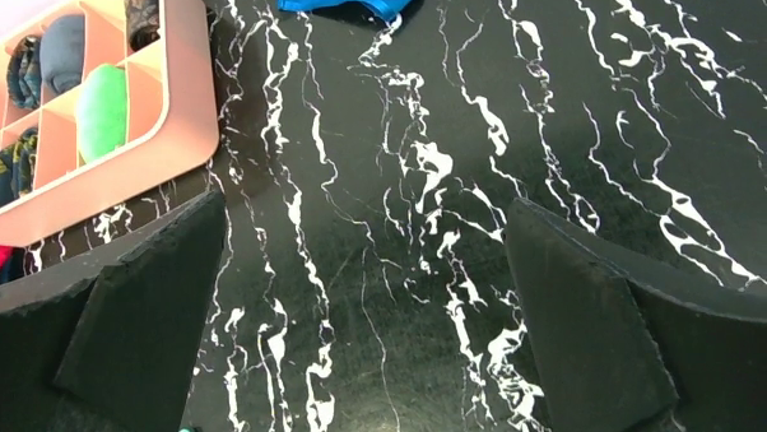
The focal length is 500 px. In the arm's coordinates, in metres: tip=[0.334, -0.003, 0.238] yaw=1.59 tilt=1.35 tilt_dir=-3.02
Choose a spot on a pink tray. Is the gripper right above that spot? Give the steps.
Pink tray: pixel (173, 135)
Spot straight below the gripper: (501, 307)
Offset right in the picture ≈ -0.246 m
Offset up in the picture ≈ 0.150 m
Picture right, in the arm's axes = (cos(yaw), sin(yaw)) = (cos(1.59), sin(1.59)) = (-0.019, 1.000)
Picture up, in the arm's axes = (-sin(yaw), cos(yaw)) = (-1.000, -0.019)
Move = offset right × picture right + offset up × picture up = -0.246 × (-0.019, 1.000) + 0.150 × (-1.000, -0.019) = (-0.145, -0.249) m
Target = tip + move = (0.334, -0.003) + (-0.145, -0.249) = (0.189, -0.252) m
Length of the move = √((-0.145)² + (-0.249)²) = 0.288 m
Lined up (within 0.02 m)? 0.288 ≥ 0.02, so no
